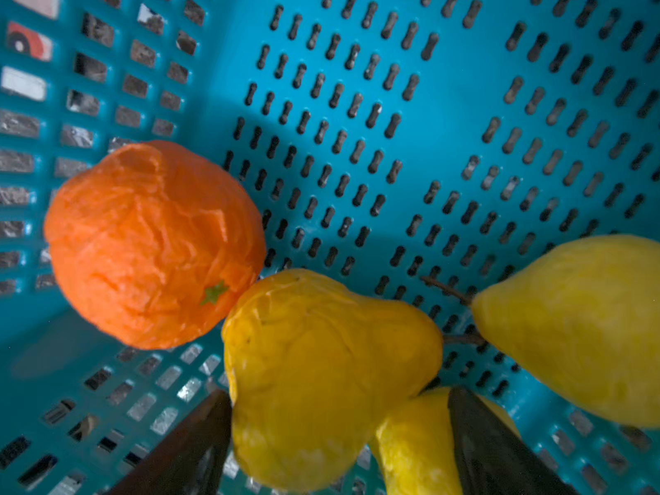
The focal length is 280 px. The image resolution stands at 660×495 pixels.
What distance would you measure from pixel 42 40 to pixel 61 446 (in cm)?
11.8

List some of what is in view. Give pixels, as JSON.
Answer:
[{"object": "yellow pear", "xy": [313, 342]}]

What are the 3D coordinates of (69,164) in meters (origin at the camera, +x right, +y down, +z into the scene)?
(-0.088, -0.027, 0.097)

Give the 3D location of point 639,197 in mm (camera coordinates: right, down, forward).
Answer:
(123, -19, 104)

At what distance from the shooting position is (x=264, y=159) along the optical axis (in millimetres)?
128

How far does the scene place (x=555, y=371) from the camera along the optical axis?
83mm

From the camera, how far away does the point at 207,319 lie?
10.2cm

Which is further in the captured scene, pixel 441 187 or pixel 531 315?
pixel 441 187

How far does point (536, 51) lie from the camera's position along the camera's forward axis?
102 mm

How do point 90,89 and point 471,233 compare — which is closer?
point 90,89

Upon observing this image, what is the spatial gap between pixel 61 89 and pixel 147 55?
0.034 meters

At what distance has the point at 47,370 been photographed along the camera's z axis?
0.349 feet

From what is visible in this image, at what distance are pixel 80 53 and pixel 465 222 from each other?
14.6 cm

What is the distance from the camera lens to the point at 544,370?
3.39 inches

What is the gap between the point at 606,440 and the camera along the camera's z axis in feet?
0.322

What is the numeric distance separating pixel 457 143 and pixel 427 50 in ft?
0.120

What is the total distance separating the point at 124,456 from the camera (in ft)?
0.335
